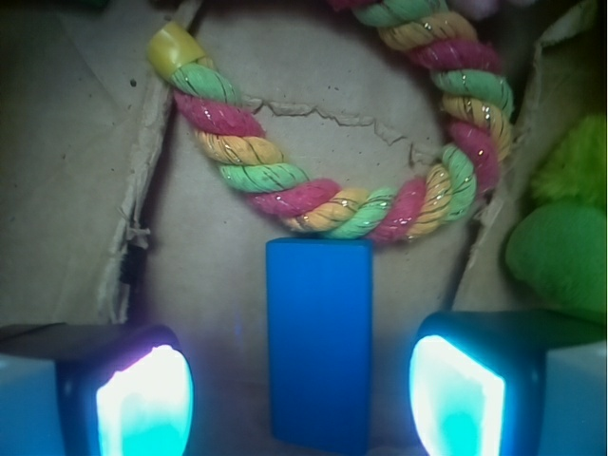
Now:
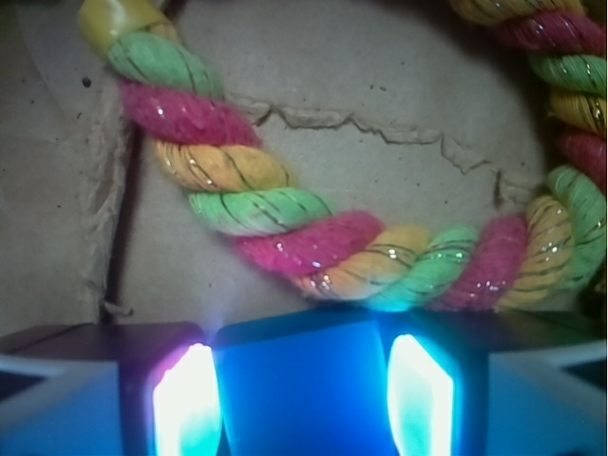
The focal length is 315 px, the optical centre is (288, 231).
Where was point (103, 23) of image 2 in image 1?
[167, 56]
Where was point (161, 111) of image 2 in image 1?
[208, 115]
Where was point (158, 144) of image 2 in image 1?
[202, 134]
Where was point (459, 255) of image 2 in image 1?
[383, 204]
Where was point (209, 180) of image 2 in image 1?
[237, 158]
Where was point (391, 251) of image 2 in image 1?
[344, 202]
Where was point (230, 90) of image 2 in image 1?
[243, 97]
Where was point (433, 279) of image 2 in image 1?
[369, 218]
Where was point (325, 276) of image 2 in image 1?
[305, 217]
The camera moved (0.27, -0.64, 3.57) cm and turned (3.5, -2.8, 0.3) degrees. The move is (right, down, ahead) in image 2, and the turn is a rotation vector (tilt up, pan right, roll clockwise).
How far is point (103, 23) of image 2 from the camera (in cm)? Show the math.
Same point in image 1: (167, 56)
Lens distortion: too large to triangulate
Estimated depth ≈ 4.8 cm
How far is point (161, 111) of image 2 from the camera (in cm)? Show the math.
Same point in image 1: (208, 115)
Lens distortion: small
With the camera's turn undone = (208, 115) rotated by (-3.5, 2.8, -0.3) degrees = (225, 138)
Shift in x = 225 − 161 = 64 px
Pixels from centre = 225 − 288 = -63 px
Depth = (focal length × move right − pixels from centre × move ahead) / shift = (315 × 0.27 − (-63) × 3.57) / 64 = (85.05 − (-224.91)) / 64 = 309.96 / 64 = 4.8 cm
